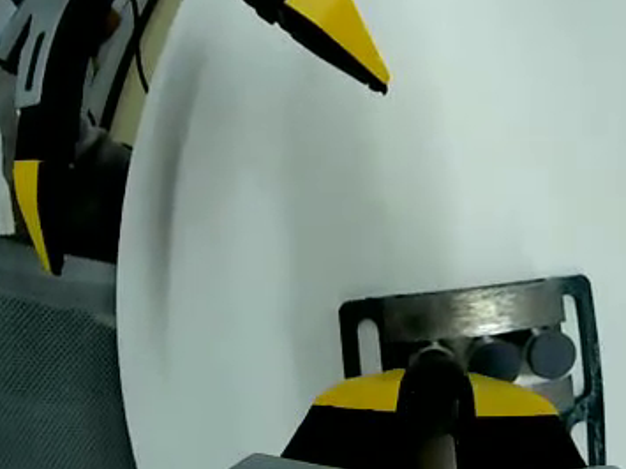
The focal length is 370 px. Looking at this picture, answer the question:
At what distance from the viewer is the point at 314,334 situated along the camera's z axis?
0.205 metres

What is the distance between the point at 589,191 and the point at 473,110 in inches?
3.44

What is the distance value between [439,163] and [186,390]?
0.712ft

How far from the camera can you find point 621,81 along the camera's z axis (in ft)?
0.564

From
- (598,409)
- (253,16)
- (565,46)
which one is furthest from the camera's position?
(253,16)

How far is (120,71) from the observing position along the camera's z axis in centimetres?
128.8

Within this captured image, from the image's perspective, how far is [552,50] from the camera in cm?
19.3

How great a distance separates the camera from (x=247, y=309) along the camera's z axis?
0.726 feet

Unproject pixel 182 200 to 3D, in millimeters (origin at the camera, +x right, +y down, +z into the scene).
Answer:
(-95, -22, 256)

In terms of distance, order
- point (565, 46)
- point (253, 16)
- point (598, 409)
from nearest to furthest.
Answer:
point (598, 409) < point (565, 46) < point (253, 16)

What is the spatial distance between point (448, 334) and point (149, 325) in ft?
0.665

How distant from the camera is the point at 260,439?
202 millimetres

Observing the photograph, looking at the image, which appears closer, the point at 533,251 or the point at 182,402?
the point at 533,251

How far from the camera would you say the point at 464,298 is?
14.4cm

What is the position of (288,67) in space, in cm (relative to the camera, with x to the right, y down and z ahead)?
(-2.3, -11.9, 25.4)

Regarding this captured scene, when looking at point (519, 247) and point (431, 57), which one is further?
point (431, 57)

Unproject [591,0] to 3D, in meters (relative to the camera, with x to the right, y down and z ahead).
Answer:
(0.207, -0.186, 0.190)

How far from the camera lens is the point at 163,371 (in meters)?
0.233

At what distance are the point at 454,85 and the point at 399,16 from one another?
0.077 m

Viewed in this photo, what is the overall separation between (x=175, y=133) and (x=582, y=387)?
0.320 metres

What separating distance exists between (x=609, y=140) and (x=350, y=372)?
0.681 ft

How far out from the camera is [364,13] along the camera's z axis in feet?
0.811

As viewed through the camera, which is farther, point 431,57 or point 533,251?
point 431,57
